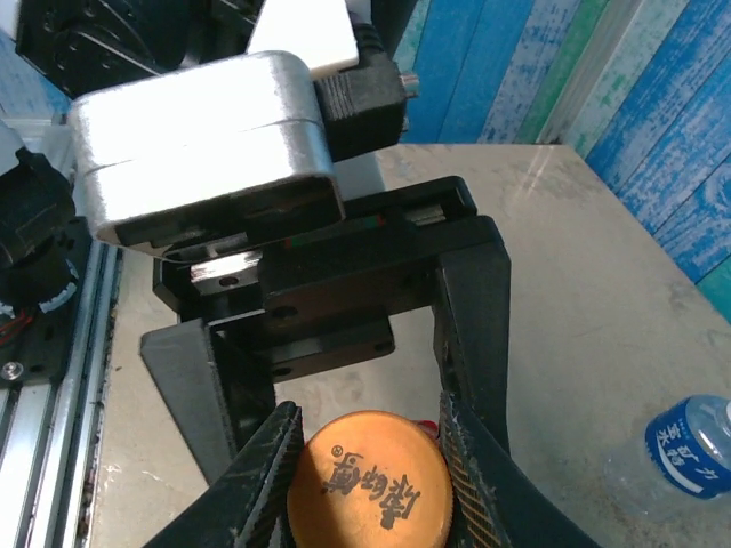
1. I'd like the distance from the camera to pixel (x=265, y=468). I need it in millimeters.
66
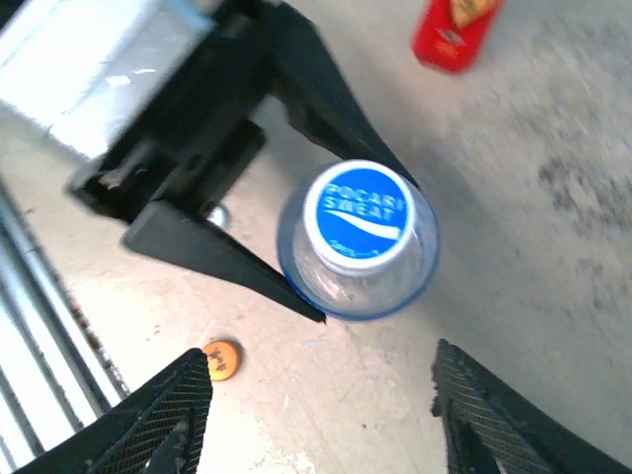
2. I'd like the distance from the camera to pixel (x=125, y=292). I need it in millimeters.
306
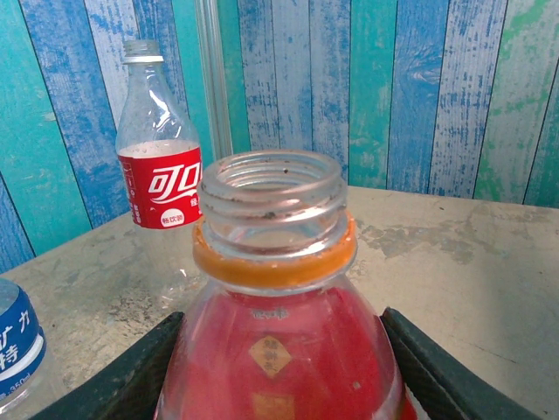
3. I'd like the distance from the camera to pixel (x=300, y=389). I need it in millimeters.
60
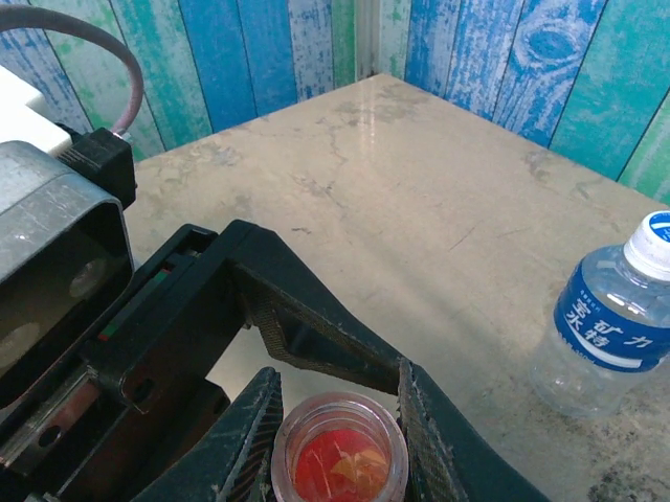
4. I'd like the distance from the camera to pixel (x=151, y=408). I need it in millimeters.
128
